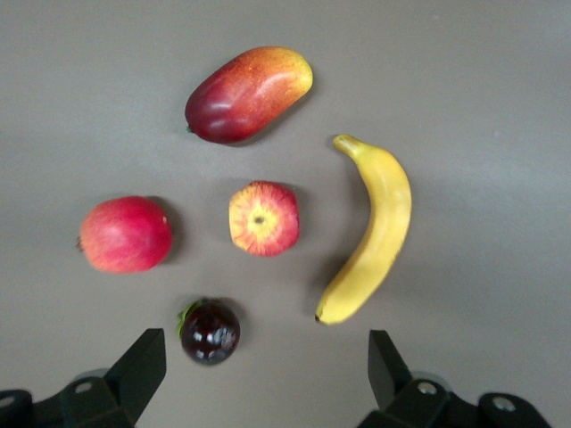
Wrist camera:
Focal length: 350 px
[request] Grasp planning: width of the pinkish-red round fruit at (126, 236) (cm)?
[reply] roughly 8.0 centimetres
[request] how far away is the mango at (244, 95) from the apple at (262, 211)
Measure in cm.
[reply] roughly 10.0 centimetres
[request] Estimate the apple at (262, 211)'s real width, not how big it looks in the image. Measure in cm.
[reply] roughly 6.0 centimetres
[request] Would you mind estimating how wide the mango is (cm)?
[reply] roughly 6.3 centimetres
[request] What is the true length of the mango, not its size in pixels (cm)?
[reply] roughly 11.6 centimetres
